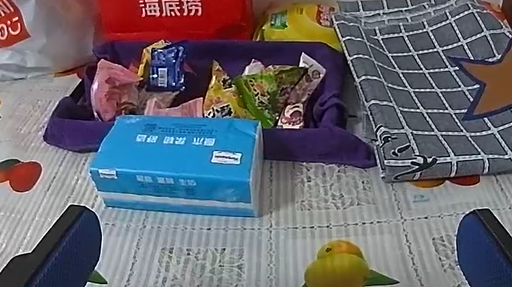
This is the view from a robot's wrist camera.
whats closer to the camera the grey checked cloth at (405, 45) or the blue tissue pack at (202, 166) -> blue tissue pack
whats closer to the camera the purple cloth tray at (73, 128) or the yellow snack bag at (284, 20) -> purple cloth tray
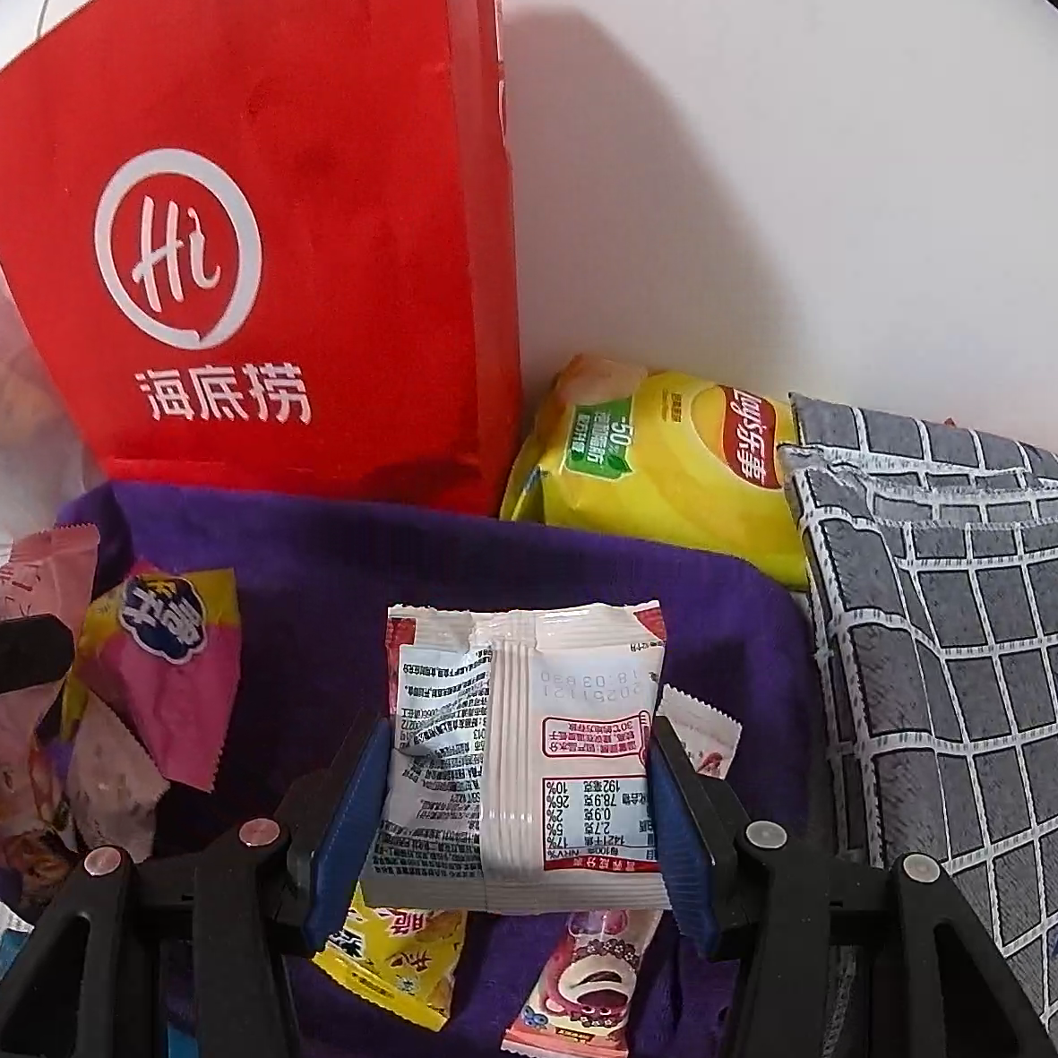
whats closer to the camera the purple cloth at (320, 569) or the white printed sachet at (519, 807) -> white printed sachet
